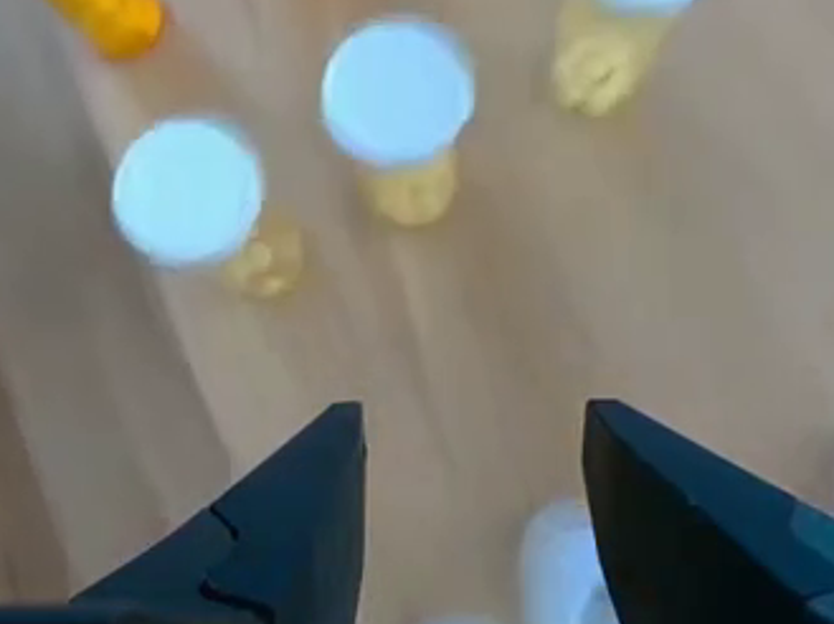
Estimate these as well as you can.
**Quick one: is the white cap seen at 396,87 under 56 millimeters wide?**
yes

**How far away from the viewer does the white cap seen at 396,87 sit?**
146 millimeters

